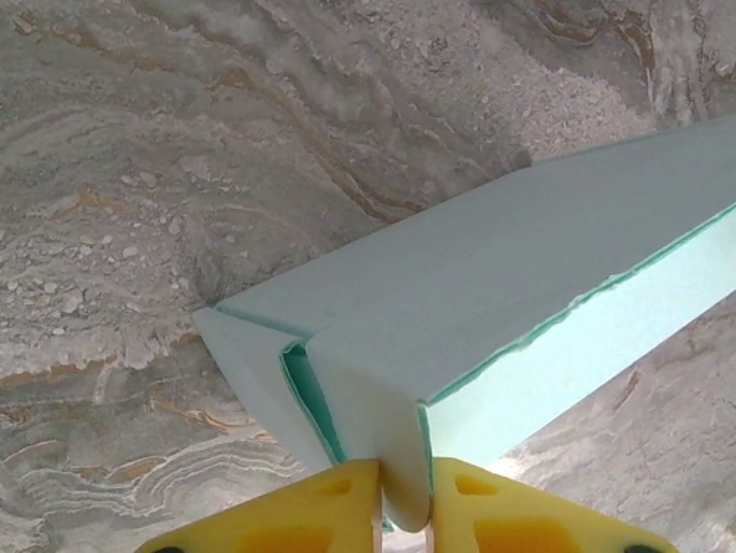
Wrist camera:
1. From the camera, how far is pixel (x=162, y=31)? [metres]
0.19 m
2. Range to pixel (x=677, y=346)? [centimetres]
29 cm
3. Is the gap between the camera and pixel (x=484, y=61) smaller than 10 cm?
nope
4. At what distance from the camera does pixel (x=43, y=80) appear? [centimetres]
18 cm
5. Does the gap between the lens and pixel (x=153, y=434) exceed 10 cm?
yep
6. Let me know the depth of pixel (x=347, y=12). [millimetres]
217 mm
